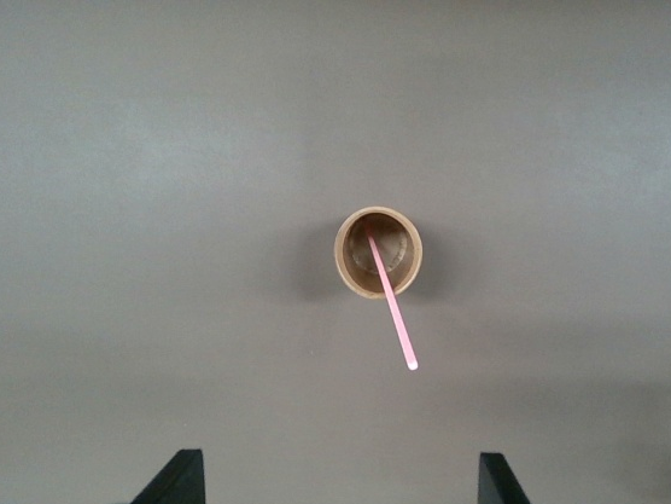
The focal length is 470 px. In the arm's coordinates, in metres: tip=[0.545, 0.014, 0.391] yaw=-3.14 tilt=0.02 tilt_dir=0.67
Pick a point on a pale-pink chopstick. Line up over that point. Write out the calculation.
Pale-pink chopstick: at (407, 349)
Going straight down, the gripper lands at: (370, 300)
Gap right in the image ≈ 0.033 m
Gap up in the image ≈ -0.011 m
Image right, in the arm's axes = (cos(yaw), sin(yaw)) = (cos(-3.14), sin(-3.14)) = (-1.000, -0.002)
Image up, in the arm's axes = (-sin(yaw), cos(yaw)) = (0.002, -1.000)
Move = gap right × image right + gap up × image up = 0.033 × (-1.000, -0.002) + (-0.011) × (0.002, -1.000) = (-0.033, 0.011) m
Goal = tip + move = (0.545, 0.014) + (-0.033, 0.011) = (0.512, 0.025) m
Distance to move = √((-0.033)² + 0.011²) = 0.035 m
Lined up already (within 0.02 m)? 0.035 ≥ 0.02, so no
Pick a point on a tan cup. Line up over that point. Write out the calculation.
Tan cup: at (400, 244)
Going straight down, the gripper lands at: (370, 300)
Gap right in the image ≈ 0.035 m
Gap up in the image ≈ 0.066 m
Image right, in the arm's axes = (cos(yaw), sin(yaw)) = (cos(-3.14), sin(-3.14)) = (-1.000, -0.002)
Image up, in the arm's axes = (-sin(yaw), cos(yaw)) = (0.002, -1.000)
Move = gap right × image right + gap up × image up = 0.035 × (-1.000, -0.002) + 0.066 × (0.002, -1.000) = (-0.035, -0.066) m
Goal = tip + move = (0.545, 0.014) + (-0.035, -0.066) = (0.510, -0.052) m
Distance to move = √((-0.035)² + (-0.066)²) = 0.075 m
Lined up already (within 0.02 m)? 0.075 ≥ 0.02, so no
